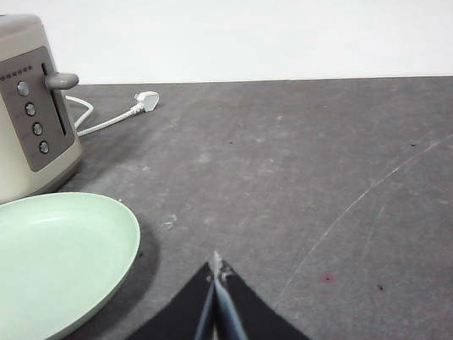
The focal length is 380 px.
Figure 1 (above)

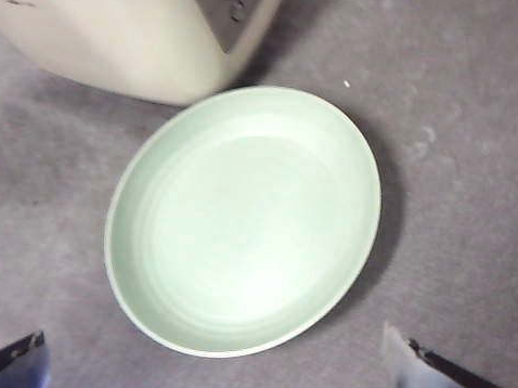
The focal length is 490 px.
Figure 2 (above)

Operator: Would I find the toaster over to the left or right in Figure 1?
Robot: left
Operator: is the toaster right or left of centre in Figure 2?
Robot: left
